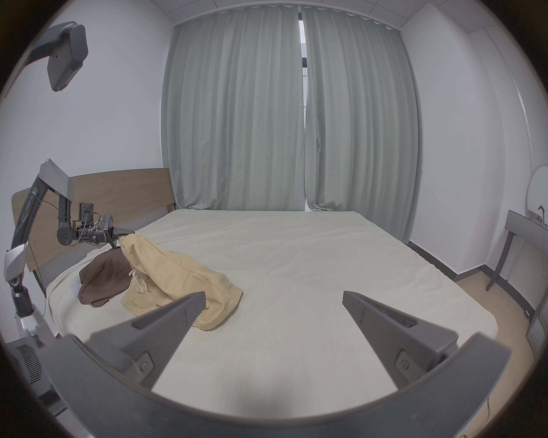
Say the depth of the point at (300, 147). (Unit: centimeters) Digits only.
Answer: 127.4
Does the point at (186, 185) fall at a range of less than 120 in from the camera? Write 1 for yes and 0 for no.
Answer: 1
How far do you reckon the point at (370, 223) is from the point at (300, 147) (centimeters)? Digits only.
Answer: 90.7
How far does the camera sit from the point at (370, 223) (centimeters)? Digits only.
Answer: 109.9
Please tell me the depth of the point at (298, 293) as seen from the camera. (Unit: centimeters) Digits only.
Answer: 43.9
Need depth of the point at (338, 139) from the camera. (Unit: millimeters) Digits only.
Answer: 1194
